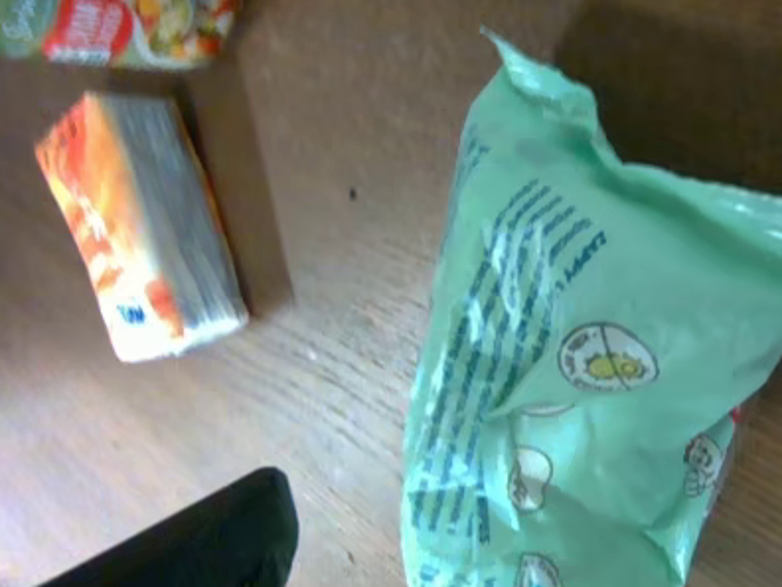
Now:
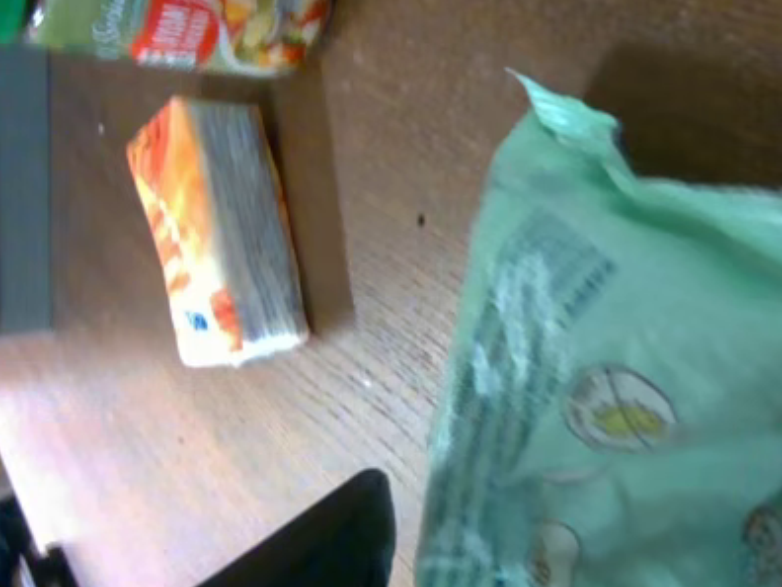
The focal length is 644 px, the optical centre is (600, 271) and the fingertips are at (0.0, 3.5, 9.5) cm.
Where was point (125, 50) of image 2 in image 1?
[36, 46]
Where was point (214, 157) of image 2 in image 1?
[135, 150]
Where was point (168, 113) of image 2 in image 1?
[83, 109]
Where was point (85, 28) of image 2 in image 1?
out of view
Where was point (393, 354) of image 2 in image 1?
[336, 325]
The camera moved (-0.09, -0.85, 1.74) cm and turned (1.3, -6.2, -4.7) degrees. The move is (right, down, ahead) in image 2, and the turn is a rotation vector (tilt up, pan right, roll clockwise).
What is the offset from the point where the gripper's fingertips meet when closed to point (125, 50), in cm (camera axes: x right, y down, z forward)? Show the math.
In image 1: (36, 46)
Lens distortion: small
With the camera's turn undone = (36, 46) rotated by (-1.3, 6.2, 4.7) degrees = (170, 41)
Shift in x = 170 − 125 = 45 px
Pixels from centre = 170 − 600 = -430 px
Depth = (focal length × move right − pixels from centre × move ahead) / shift = (644 × (-0.09) − (-430) × 1.74) / 45 = (-57.96 − (-748.2)) / 45 = 690.24 / 45 = 15.3 cm
Right of the camera ≈ -11.5 cm
Down from the camera ≈ -5.3 cm
Offset = (right, down, depth) − fingertips = (-11.5, -5.3, 15.3) − (0.0, 3.5, 9.5) = (-11.5, -8.8, 5.8) cm
If I closed now, would that point be between the fingertips? no
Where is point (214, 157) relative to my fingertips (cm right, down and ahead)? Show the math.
In image 1: (135, 150)
Lens distortion: small
With the camera's turn undone = (135, 150) rotated by (-1.3, 6.2, 4.7) degrees = (245, 140)
Shift in x = 245 − 214 = 31 px
Pixels from centre = 245 − 600 = -355 px
Depth = (focal length × move right − pixels from centre × move ahead) / shift = (644 × (-0.09) − (-355) × 1.74) / 31 = (-57.96 − (-617.7)) / 31 = 559.74 / 31 = 18.1 cm
Right of the camera ≈ -11.0 cm
Down from the camera ≈ -3.3 cm
Offset = (right, down, depth) − fingertips = (-11.0, -3.3, 18.1) − (0.0, 3.5, 9.5) = (-11.0, -6.8, 8.6) cm
If I closed now, would that point be between the fingertips? no
